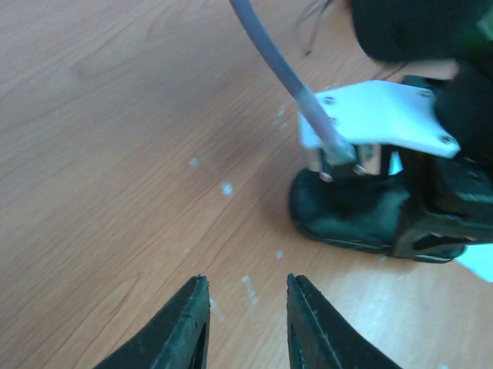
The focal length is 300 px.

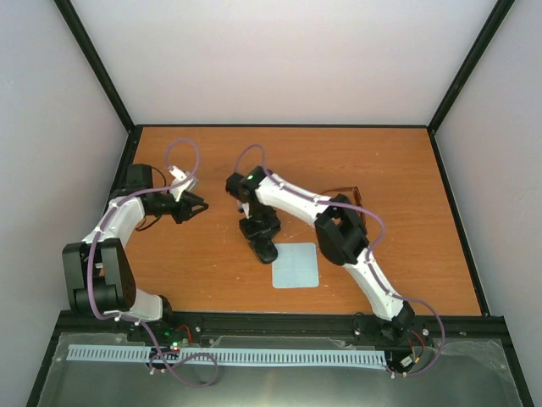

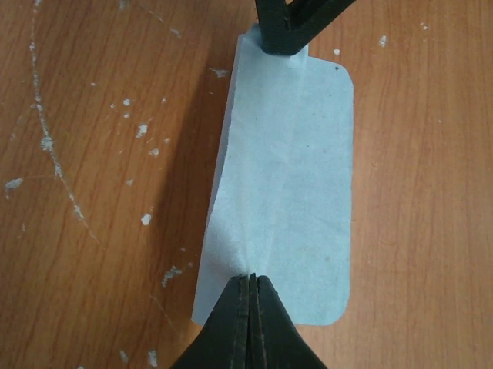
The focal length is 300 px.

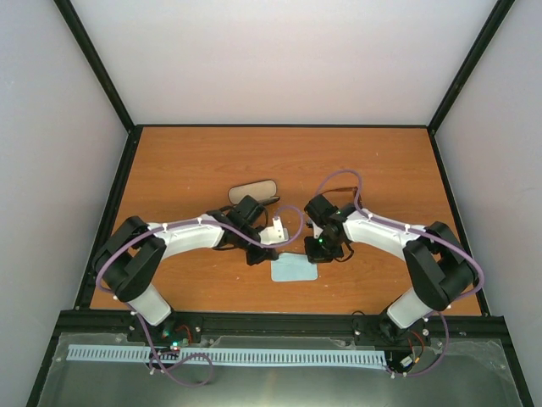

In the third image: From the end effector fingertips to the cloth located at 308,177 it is 6.9 cm.
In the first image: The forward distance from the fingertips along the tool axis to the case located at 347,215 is 13.9 cm.
